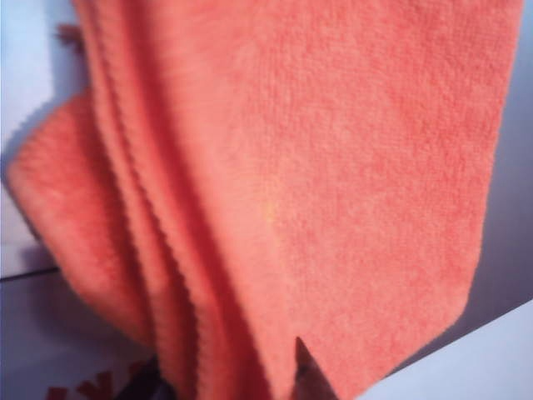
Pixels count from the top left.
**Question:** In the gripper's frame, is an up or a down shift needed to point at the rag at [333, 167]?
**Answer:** You'd move up.

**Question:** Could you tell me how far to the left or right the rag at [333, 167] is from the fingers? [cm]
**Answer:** Probably 3.0 centimetres to the right.

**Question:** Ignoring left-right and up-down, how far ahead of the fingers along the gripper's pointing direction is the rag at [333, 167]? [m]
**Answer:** The rag at [333, 167] is 0.060 metres ahead.

